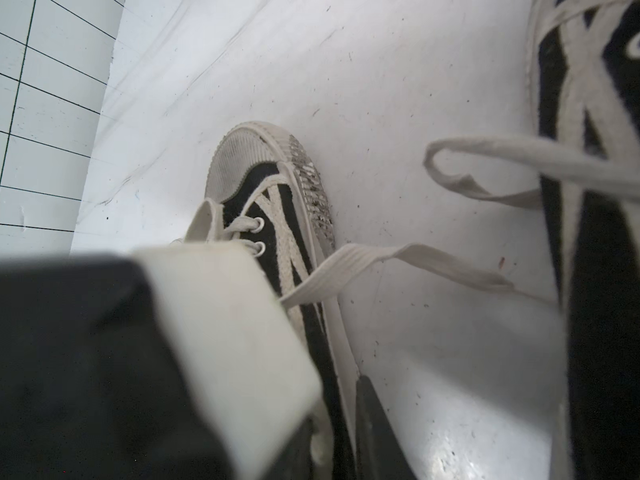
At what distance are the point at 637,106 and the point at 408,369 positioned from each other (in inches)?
4.81

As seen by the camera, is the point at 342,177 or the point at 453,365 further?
the point at 342,177

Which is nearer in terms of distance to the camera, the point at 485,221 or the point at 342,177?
the point at 485,221

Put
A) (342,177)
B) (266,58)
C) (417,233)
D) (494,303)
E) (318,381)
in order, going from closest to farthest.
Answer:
(318,381) → (494,303) → (417,233) → (342,177) → (266,58)

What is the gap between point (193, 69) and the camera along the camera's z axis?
311mm

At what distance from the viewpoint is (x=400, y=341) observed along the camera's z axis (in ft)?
0.457

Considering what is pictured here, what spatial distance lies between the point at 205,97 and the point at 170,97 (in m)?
0.086

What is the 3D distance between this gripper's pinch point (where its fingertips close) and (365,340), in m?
0.059

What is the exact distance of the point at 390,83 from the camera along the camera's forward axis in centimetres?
15.8

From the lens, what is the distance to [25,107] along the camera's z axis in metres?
0.464

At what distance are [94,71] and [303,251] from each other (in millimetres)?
628

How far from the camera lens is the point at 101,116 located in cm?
50.6

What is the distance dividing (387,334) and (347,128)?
0.393ft

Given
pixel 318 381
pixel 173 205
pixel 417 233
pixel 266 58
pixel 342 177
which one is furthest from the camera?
pixel 173 205

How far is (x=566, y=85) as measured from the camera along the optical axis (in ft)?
0.231

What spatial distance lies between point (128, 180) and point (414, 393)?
0.428 m

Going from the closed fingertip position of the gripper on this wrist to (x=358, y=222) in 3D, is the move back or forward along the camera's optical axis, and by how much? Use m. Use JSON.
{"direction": "forward", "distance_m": 0.065}

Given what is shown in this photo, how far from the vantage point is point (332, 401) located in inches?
3.17

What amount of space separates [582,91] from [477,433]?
12.5 cm

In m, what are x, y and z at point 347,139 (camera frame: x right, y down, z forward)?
(0.018, -0.060, 0.171)

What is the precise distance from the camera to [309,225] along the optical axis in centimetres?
14.1

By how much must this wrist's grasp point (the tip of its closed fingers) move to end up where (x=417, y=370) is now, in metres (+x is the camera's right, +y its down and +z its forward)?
(0.043, 0.011, 0.038)

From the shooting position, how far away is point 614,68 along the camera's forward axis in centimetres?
6.2

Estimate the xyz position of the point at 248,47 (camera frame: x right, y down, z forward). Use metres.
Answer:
(-0.065, -0.165, 0.251)

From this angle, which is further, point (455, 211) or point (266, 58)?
point (266, 58)

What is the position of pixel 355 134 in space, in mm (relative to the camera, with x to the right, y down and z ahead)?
(22, -62, 169)

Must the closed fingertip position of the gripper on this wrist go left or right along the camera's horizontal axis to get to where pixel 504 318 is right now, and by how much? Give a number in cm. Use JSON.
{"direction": "right", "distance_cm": 7.5}
